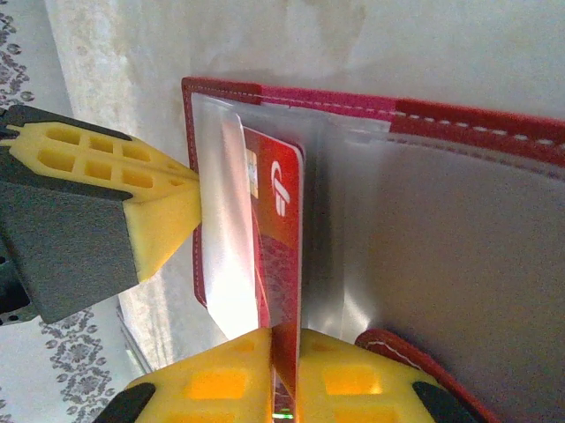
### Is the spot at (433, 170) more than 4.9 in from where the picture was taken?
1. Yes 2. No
2

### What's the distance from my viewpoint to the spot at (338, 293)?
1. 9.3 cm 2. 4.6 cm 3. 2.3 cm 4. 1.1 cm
1

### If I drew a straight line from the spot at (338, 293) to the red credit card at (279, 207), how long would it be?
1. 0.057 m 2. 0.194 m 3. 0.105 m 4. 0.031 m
4

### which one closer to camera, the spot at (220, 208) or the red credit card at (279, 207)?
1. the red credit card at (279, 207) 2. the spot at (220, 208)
1

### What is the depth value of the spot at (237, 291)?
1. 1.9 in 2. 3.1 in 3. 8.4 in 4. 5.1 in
4

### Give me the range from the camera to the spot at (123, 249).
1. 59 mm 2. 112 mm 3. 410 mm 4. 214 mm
2

